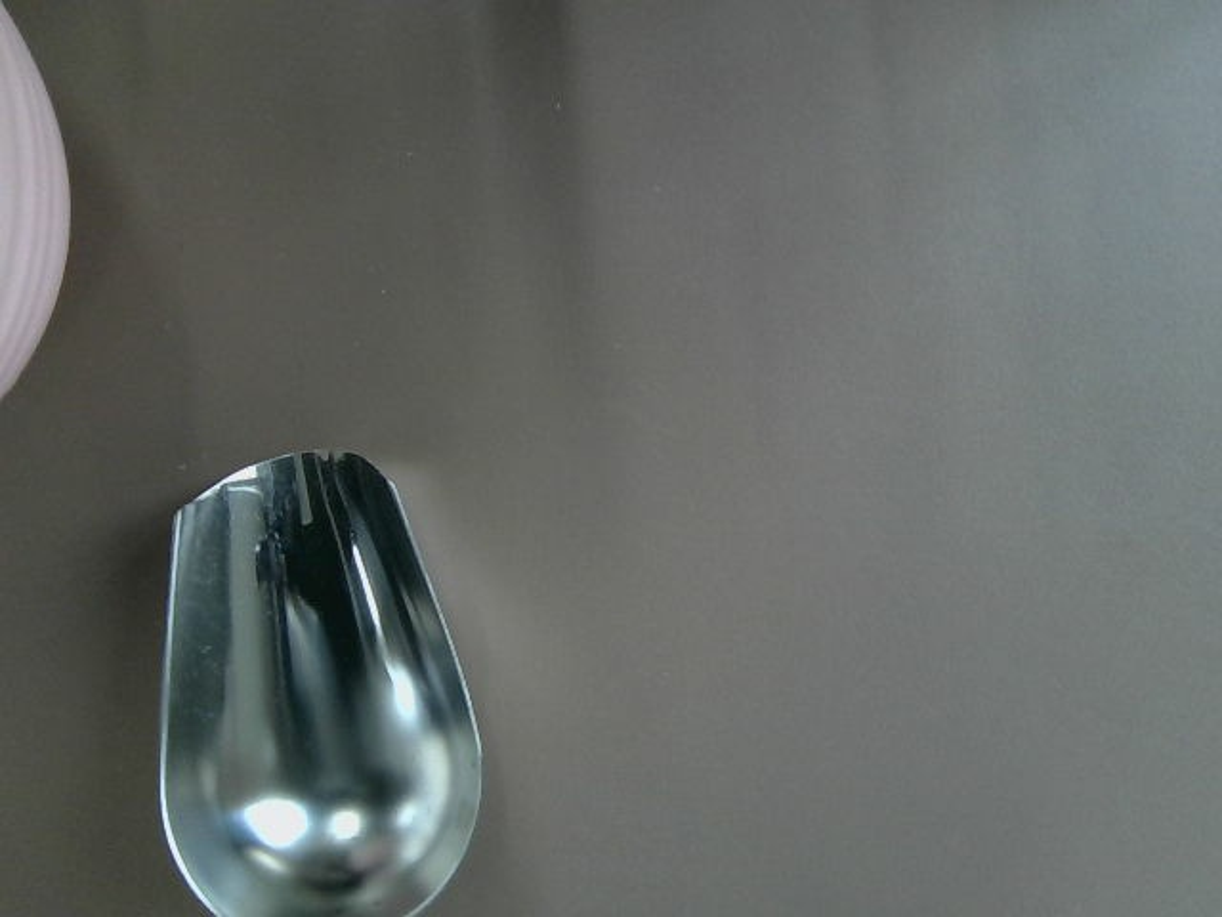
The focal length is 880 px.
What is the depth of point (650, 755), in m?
0.31
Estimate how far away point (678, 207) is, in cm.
29.4
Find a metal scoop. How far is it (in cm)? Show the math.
Pixel: (319, 740)
Edges: (165, 684), (464, 684)
Size in pixels = 464 - 165 = 299 px
Actual size ~ 9.1 cm
Distance = focal length * actual size / size in pixels = 880 * 9.1 / 299 = 26.8 cm
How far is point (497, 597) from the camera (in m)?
0.30
